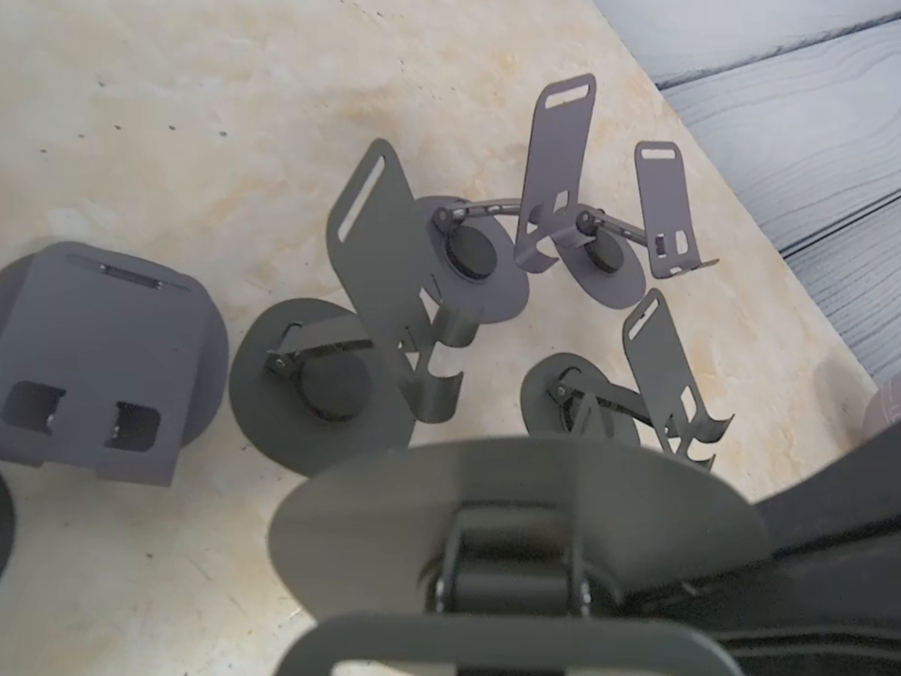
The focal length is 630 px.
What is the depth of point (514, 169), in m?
0.444
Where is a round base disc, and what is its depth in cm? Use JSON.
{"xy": [308, 445], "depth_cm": 25.9}
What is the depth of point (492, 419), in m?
0.323
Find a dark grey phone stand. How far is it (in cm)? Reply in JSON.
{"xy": [96, 343], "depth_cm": 21.5}
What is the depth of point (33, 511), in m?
0.198
